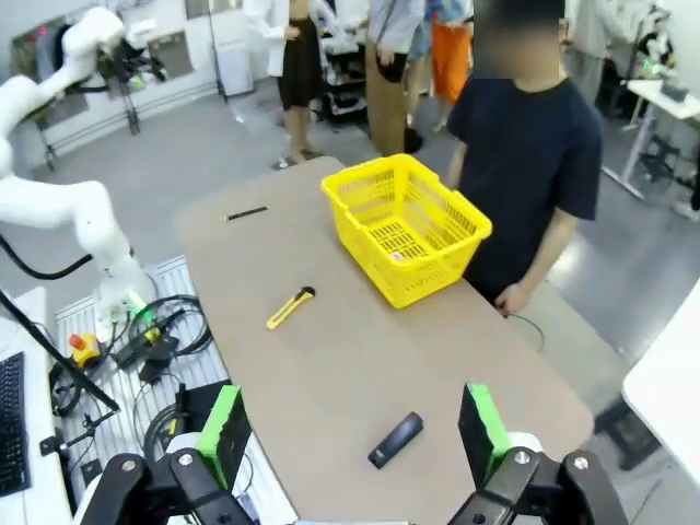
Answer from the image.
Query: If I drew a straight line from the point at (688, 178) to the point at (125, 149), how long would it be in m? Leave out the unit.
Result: 5.81
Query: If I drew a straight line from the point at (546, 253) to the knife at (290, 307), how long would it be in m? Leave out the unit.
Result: 0.67
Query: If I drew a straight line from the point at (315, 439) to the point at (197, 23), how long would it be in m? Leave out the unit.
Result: 4.24
